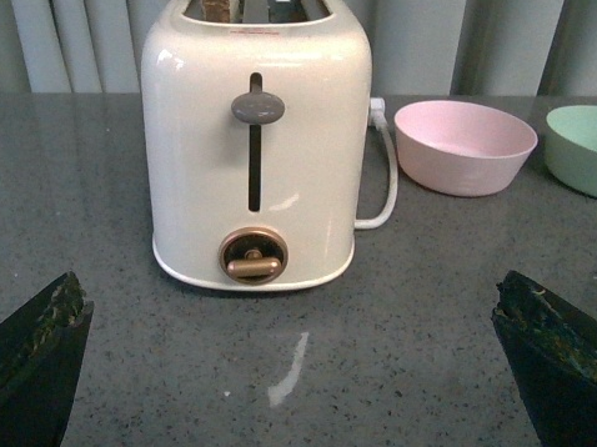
hmm, the green bowl at 581,160... left of my hand or right?

right

Where does the pink bowl at 470,164 sit laterally compared with the fingertips? Round it.

right: 7 inches

Camera distance of the green bowl at 581,160? Round it.

roughly 16 inches

Is the toaster at 256,101 positioned less than 3 inches from the arm's fingertips?

no

What's the forward offset of the pink bowl at 470,164 from the fingertips along the tool axis? Round it.

roughly 10 inches

